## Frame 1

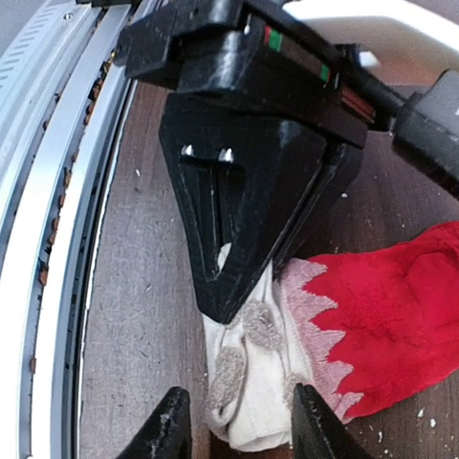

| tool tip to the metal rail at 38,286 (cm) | 11.1 |
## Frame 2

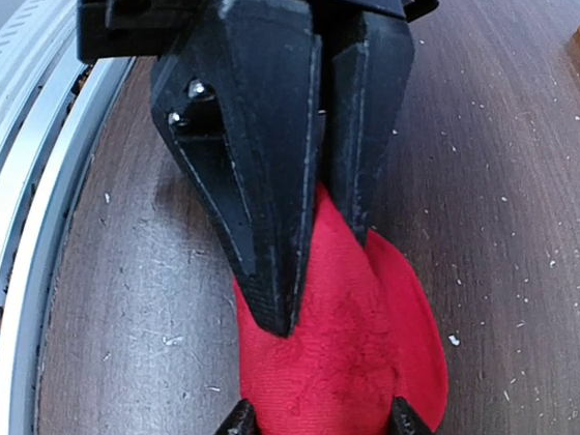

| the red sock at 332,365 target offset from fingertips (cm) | right by 0.2, then up by 3.0, then back by 0.8 |
